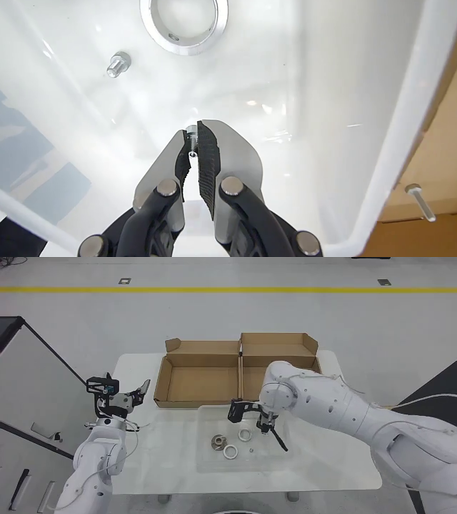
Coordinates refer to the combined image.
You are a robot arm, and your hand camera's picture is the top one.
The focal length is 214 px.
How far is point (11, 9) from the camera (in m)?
0.132
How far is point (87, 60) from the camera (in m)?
0.155
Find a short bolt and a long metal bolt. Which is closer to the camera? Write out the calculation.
Short bolt: pixel (119, 65), depth ≈ 14.4 cm
Long metal bolt: pixel (419, 203), depth ≈ 21.5 cm
Depths: 14.4 < 21.5
Answer: short bolt
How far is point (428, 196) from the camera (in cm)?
24.1
